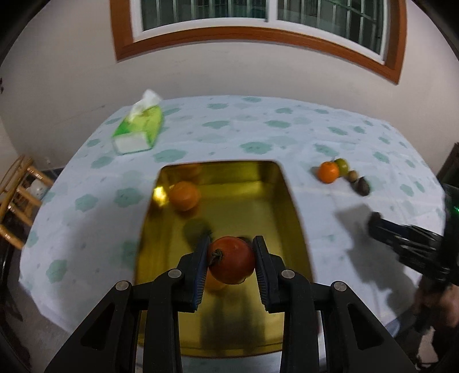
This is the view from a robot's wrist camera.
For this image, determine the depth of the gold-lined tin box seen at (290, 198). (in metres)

0.211 metres

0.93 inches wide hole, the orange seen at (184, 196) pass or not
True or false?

False

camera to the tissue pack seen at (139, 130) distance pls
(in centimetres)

32.1 centimetres

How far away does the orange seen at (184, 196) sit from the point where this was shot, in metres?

0.235 metres

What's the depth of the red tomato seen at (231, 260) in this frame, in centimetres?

9.6 centimetres

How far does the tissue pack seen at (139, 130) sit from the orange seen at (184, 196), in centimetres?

20.7 centimetres

